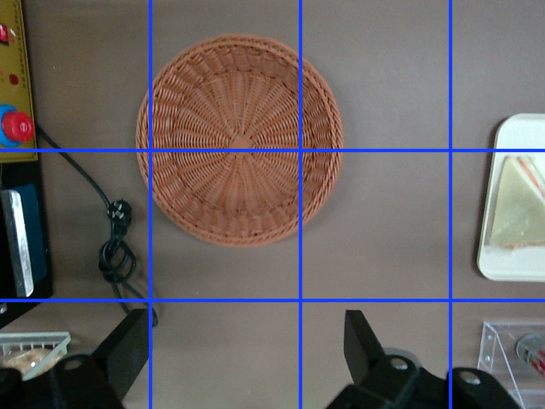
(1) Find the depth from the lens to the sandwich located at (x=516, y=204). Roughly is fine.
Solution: 523 mm.
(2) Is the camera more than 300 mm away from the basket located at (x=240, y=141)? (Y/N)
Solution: Y.
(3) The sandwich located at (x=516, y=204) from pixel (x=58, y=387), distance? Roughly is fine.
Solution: 622 mm.
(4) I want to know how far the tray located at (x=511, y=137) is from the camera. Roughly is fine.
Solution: 504 mm.
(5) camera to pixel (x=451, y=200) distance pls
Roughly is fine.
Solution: 529 mm.
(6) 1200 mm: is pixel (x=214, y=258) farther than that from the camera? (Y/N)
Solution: N.
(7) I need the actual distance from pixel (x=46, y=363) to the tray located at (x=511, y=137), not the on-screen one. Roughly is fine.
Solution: 823 mm.
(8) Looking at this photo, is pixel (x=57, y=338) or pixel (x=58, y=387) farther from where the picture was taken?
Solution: Pixel (x=57, y=338).
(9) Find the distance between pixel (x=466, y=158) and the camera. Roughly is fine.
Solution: 515 mm.
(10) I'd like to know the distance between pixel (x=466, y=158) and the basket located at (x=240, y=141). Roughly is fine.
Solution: 355 mm.
